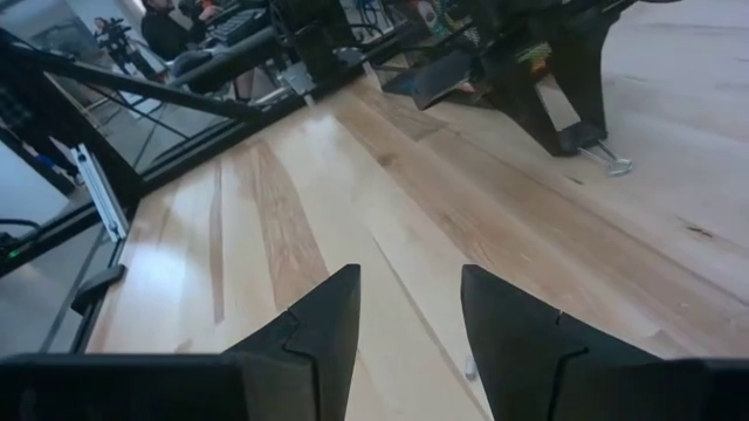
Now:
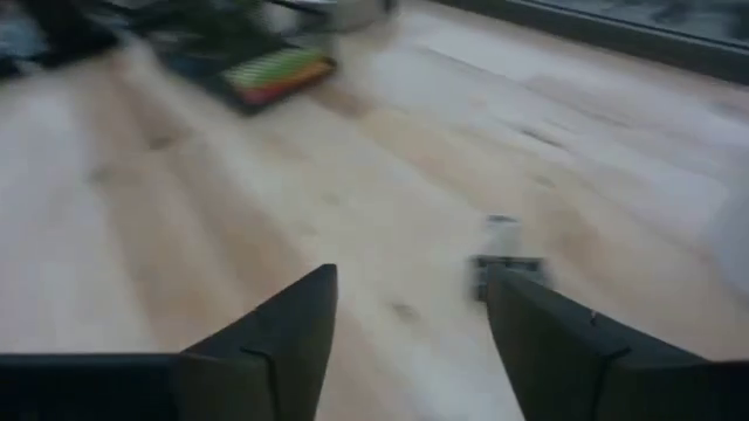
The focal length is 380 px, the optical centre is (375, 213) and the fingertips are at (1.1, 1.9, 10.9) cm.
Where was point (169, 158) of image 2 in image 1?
[432, 144]
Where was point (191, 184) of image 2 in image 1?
[457, 159]
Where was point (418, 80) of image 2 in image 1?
[654, 53]
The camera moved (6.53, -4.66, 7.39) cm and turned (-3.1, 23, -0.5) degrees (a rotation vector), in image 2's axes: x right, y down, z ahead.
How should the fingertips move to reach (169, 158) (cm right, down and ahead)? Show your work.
Same point in image 1: (432, 144)
Lens distortion: small
With the camera's turn undone = (432, 144) rotated by (3.1, -23, 0.5) degrees = (277, 120)
Shift in x = 277 - 169 = 108 px
Pixels from centre = 277 - 375 = -98 px
Depth = (focal length * move right - pixels from centre * move ahead) / shift = (380 * 6.53 - (-98) * 7.39) / 108 = (2481.4 - (-724.22)) / 108 = 3205.62 / 108 = 29.7 cm
Right of the camera ~ -16.4 cm
Down from the camera ~ -4.3 cm
Offset = (right, down, depth) - fingertips = (-16.4, -4.3, 29.7) - (1.1, 1.9, 10.9) = (-17.5, -6.2, 18.8) cm
Between the fingers? no
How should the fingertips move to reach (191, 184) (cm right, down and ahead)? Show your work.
Same point in image 1: (457, 159)
Lens distortion: small
With the camera's turn undone = (457, 159) rotated by (3.1, -23, 0.5) degrees = (303, 138)
Shift in x = 303 - 191 = 112 px
Pixels from centre = 303 - 375 = -72 px
Depth = (focal length * move right - pixels from centre * move ahead) / shift = (380 * 6.53 - (-72) * 7.39) / 112 = (2481.4 - (-532.08)) / 112 = 3013.48 / 112 = 26.9 cm
Right of the camera ~ -13.2 cm
Down from the camera ~ -2.1 cm
Offset = (right, down, depth) - fingertips = (-13.2, -2.1, 26.9) - (1.1, 1.9, 10.9) = (-14.3, -4.0, 16.0) cm
Between the fingers? no
